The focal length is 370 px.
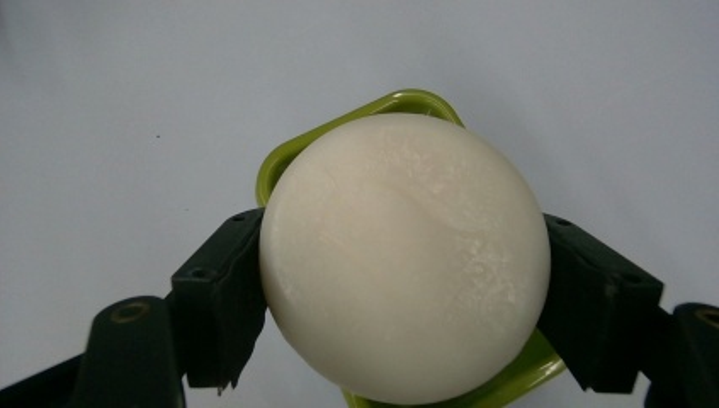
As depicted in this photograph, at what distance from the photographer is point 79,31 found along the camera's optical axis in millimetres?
224

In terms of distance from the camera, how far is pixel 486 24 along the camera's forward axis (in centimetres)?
21.4

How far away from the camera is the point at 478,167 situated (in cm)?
7.6

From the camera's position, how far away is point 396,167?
0.08 meters

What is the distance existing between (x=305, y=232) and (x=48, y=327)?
179 mm

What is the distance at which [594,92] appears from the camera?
0.20 metres

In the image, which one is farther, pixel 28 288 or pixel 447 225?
pixel 28 288

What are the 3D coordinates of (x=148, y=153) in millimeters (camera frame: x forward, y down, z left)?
(199, -27, 114)

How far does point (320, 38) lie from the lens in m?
0.22

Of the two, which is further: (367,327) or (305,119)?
(305,119)

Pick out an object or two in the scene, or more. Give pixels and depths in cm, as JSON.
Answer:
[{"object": "round white soap", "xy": [405, 259], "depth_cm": 7.1}]

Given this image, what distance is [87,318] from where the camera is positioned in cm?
17.6

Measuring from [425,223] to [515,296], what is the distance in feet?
0.07

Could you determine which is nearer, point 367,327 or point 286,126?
point 367,327

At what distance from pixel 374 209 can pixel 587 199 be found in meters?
0.16

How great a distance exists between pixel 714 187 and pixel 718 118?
0.133 ft

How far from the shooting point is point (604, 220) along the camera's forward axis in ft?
0.60

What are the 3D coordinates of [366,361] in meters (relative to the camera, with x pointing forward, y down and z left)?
(0.069, 0.030, -0.001)
